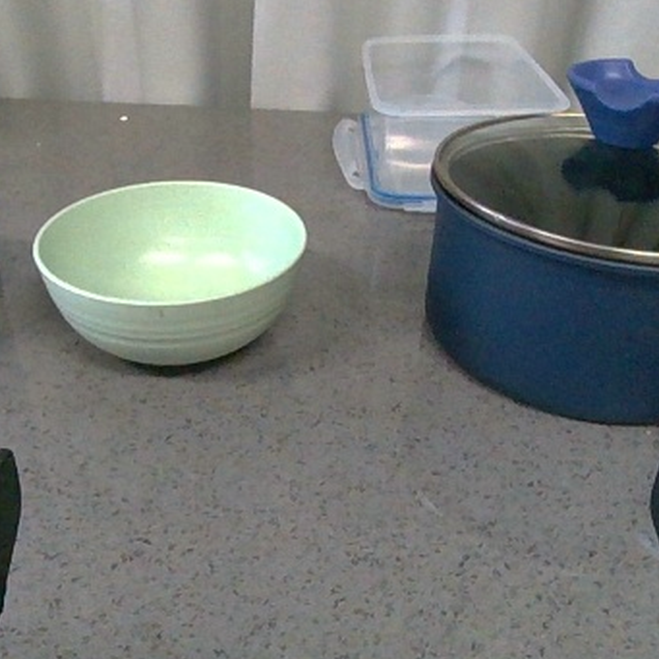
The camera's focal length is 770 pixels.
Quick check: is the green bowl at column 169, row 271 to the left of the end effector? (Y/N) Y
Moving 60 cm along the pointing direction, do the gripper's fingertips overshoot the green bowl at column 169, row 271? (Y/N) Y
